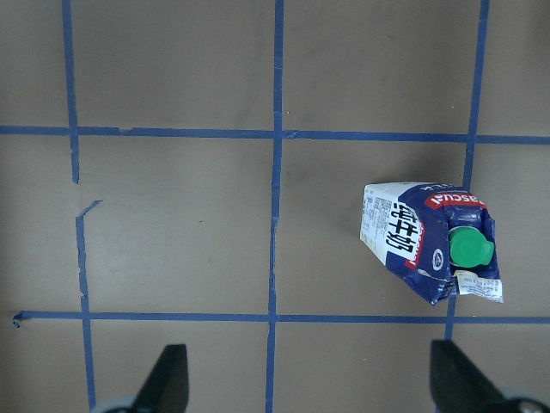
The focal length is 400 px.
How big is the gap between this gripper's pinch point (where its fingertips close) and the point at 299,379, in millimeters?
426

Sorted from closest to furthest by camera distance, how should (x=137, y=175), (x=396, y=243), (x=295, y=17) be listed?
1. (x=396, y=243)
2. (x=295, y=17)
3. (x=137, y=175)

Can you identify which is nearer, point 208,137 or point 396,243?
point 396,243

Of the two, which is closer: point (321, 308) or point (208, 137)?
point (208, 137)

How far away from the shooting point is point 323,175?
1.617ft

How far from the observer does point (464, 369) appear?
0.122 meters

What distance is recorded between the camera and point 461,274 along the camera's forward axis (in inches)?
12.67

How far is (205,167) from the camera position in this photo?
48.8 centimetres

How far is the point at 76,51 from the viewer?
45.9 cm

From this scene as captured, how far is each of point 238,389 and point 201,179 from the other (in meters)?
0.293

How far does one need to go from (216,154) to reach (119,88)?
0.137 metres

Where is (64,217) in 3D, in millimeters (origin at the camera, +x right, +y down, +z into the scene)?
(-270, 17, 496)

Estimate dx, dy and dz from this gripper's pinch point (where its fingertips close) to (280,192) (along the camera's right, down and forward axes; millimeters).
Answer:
(-10, -74, 336)

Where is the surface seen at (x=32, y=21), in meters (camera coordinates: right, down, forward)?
(-0.284, -0.210, 0.452)

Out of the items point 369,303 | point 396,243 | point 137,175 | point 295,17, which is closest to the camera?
point 396,243

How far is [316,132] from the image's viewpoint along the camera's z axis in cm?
48.3

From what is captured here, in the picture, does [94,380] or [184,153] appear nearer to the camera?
[184,153]

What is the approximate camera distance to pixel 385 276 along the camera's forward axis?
1.703 ft

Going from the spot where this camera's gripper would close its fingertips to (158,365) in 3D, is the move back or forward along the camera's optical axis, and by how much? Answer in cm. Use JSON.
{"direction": "back", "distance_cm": 3.2}

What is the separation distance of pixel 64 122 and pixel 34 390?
0.367m

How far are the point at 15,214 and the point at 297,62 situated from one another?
1.296 feet

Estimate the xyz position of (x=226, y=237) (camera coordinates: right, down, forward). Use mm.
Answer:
(-68, 42, 505)

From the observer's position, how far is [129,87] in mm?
468

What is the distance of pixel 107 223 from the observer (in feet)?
1.635

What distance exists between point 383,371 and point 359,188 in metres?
0.257

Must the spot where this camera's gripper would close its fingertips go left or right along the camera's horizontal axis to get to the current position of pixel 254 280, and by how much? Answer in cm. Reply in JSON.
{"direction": "left", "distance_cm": 4.4}

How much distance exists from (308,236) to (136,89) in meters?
0.273
